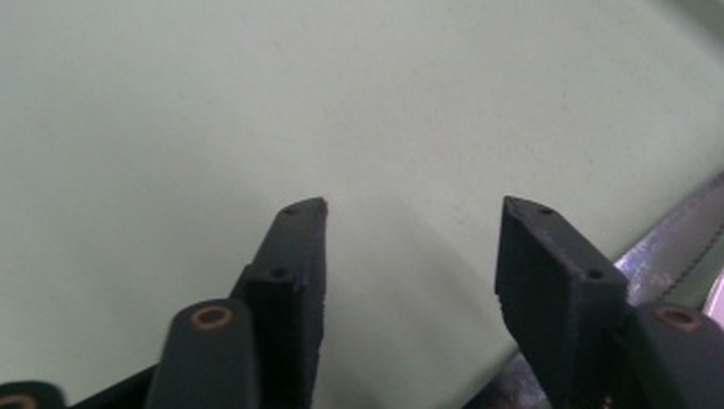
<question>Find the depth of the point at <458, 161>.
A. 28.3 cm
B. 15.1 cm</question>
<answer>B</answer>
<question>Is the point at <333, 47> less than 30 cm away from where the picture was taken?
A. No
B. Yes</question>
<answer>B</answer>
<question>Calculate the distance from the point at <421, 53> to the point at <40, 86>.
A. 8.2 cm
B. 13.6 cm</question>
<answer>B</answer>
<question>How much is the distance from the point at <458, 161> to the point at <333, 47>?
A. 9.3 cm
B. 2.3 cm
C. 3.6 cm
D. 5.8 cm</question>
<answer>D</answer>
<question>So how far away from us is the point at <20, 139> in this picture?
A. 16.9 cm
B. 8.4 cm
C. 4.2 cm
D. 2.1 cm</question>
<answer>A</answer>
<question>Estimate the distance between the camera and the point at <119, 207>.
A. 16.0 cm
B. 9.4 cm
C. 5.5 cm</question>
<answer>A</answer>
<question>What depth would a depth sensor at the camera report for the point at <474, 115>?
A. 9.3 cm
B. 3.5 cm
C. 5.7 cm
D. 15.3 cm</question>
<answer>D</answer>
